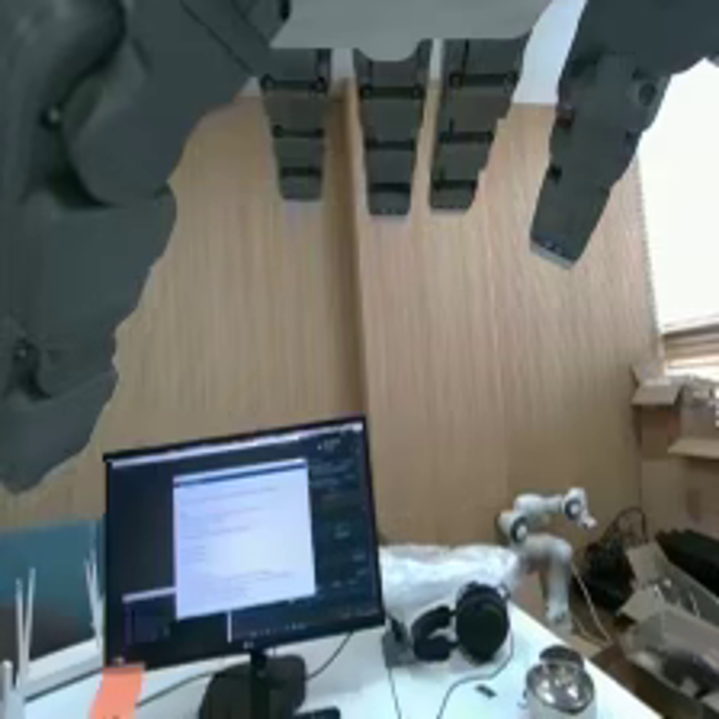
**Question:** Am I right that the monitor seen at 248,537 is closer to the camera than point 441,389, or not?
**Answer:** Yes

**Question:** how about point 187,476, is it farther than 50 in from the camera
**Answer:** No

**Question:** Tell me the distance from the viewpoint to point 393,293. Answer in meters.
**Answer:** 2.701 m

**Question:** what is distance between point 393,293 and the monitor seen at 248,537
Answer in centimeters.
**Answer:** 194.1 cm

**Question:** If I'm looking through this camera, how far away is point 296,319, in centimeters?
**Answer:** 267.2 cm

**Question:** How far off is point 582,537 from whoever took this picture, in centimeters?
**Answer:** 289.3 cm

